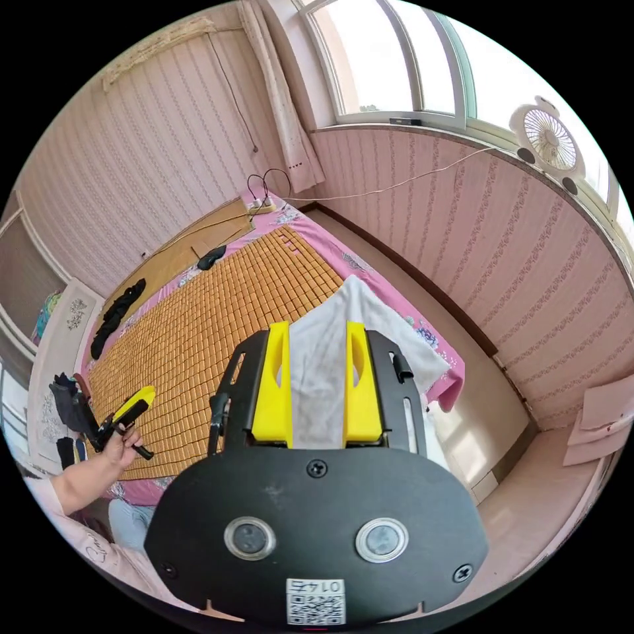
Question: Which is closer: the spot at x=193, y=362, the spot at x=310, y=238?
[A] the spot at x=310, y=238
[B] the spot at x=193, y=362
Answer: B

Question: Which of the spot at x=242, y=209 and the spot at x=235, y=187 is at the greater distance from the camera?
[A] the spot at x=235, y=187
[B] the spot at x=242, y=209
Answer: A

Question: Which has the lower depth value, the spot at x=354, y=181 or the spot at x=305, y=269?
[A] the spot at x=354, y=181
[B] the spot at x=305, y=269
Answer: B

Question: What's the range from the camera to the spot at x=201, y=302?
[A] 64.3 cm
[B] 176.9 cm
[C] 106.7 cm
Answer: A

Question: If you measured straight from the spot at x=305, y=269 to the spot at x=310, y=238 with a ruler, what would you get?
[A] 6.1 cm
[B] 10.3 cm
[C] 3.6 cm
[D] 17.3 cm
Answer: D

